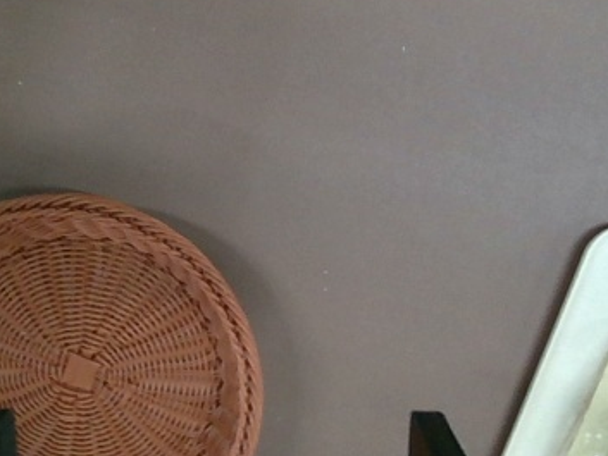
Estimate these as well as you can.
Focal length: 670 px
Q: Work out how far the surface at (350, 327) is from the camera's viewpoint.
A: That's 54.1 centimeters.
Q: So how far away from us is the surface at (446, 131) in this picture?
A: 52.0 centimeters, roughly.
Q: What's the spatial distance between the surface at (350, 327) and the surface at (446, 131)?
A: Somewhere around 17.2 centimeters.
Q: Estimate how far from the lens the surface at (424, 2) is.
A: It's about 50.6 centimeters away.
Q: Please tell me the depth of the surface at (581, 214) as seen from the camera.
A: 52.9 centimeters, roughly.
